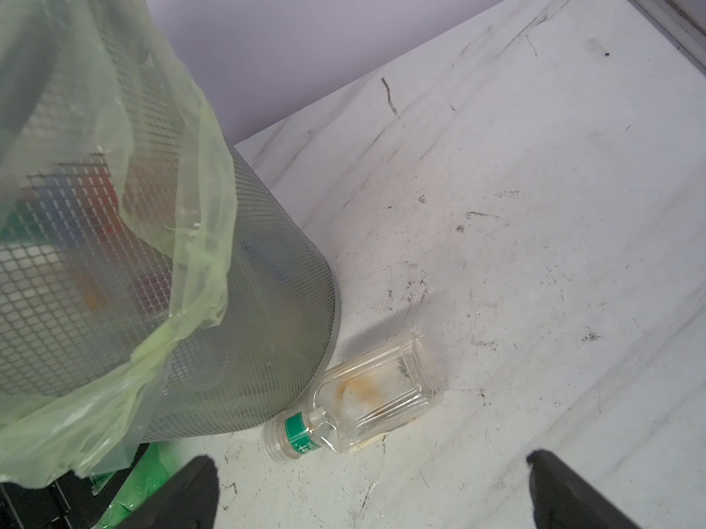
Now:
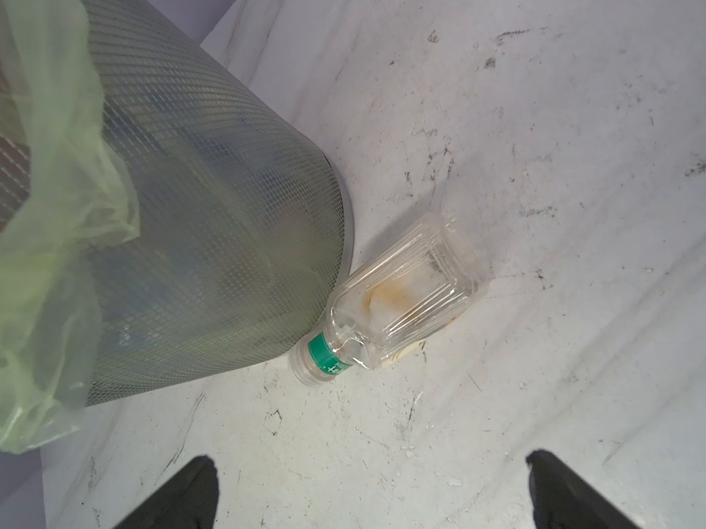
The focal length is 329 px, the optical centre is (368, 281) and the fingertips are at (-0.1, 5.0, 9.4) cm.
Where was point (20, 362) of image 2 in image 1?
[130, 404]
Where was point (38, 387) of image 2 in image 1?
[125, 425]
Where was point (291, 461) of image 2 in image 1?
out of view
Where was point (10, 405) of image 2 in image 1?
[101, 435]
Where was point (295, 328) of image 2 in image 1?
[274, 404]
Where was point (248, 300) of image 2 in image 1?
[249, 375]
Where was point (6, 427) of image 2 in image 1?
[90, 453]
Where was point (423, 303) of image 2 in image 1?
[392, 402]
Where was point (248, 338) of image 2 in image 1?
[236, 407]
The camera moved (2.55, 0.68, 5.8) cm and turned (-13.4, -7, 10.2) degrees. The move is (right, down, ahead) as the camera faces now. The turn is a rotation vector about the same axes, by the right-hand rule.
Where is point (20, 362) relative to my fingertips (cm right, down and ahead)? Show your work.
Match in image 1: (130, 404)
Lens distortion: small
Without the rotation = (130, 404) rotated by (13.4, 7, -10.2) degrees = (214, 348)
Disparity in x = 214 - 20 = 194 px
Pixels from centre = 214 - 368 = -154 px
Depth = (focal length * move right - pixels from centre * move ahead) / disparity = (329 * 2.55 - (-154) * 5.8) / 194 = (838.95 - (-893.2)) / 194 = 1732.15 / 194 = 8.9 cm
Right of the camera = (x - centre x) * depth / focal length = (20 - 368) * 8.9 / 329 = -9.4 cm
Down from the camera = (y - centre y) * depth / focal length = (362 - 281) * 8.9 / 329 = 2.2 cm
From the fingertips = (right, down, depth) - fingertips = (-9.4, 2.2, 8.9) - (-0.1, 5.0, 9.4) = (-9.3, -2.8, -0.5) cm
Between the fingers? no
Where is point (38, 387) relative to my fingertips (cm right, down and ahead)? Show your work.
Match in image 1: (125, 425)
Lens distortion: small
Without the rotation = (125, 425) rotated by (13.4, 7, -10.2) degrees = (216, 365)
Disparity in x = 216 - 38 = 178 px
Pixels from centre = 216 - 368 = -152 px
Depth = (focal length * move right - pixels from centre * move ahead) / disparity = (329 * 2.55 - (-152) * 5.8) / 178 = (838.95 - (-881.6)) / 178 = 1720.55 / 178 = 9.7 cm
Right of the camera ~ -9.7 cm
Down from the camera ~ 2.9 cm
From the fingertips = (right, down, depth) - fingertips = (-9.7, 2.9, 9.7) - (-0.1, 5.0, 9.4) = (-9.6, -2.1, 0.3) cm
Between the fingers? no
